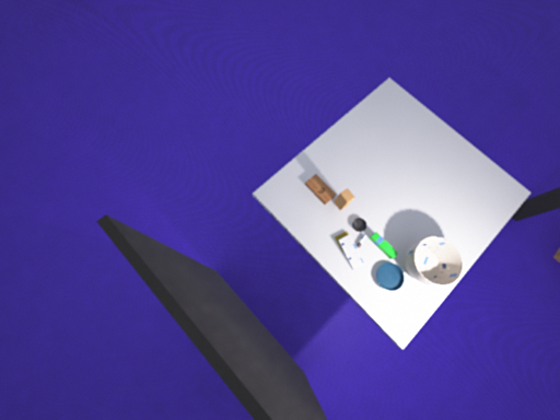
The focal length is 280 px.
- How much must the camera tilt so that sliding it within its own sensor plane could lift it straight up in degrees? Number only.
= 73
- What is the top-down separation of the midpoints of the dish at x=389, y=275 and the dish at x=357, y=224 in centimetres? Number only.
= 20
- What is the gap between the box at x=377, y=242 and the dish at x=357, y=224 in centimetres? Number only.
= 3
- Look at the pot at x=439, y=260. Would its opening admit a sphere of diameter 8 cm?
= yes
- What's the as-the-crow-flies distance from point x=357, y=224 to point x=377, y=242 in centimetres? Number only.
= 9
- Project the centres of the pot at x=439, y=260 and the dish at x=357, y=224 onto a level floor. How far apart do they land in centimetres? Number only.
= 25
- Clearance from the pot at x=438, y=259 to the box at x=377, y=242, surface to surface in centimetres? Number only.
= 3
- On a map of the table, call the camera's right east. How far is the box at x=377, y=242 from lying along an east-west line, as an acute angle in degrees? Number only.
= 47
